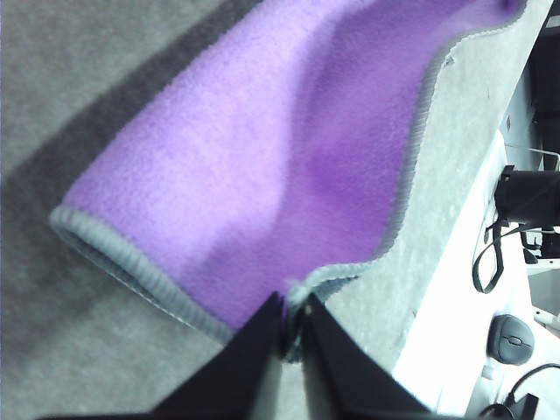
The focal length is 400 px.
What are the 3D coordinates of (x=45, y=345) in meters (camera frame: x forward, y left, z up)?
(0.119, 0.073, -0.041)

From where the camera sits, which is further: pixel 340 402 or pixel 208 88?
pixel 208 88

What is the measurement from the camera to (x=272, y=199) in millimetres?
161

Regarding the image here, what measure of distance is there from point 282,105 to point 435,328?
0.885ft

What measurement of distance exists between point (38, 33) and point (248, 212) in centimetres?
8.5

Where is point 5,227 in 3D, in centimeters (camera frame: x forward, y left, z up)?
(10.9, 7.8, -0.5)

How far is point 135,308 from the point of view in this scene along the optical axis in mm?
140

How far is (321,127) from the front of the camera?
6.94 inches

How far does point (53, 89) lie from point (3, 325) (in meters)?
0.068

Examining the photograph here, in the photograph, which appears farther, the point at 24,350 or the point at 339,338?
the point at 24,350

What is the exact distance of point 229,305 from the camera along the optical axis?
0.131m

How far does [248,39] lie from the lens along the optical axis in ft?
0.495

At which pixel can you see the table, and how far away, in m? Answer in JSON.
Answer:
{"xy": [80, 87], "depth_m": 0.120}

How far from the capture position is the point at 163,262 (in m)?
0.124

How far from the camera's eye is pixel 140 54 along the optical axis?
133mm

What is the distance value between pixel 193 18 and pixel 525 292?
0.624 metres

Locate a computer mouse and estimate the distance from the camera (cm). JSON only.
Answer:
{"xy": [515, 339], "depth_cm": 46.3}

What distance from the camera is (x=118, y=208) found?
0.115 m

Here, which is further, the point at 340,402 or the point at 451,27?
the point at 451,27
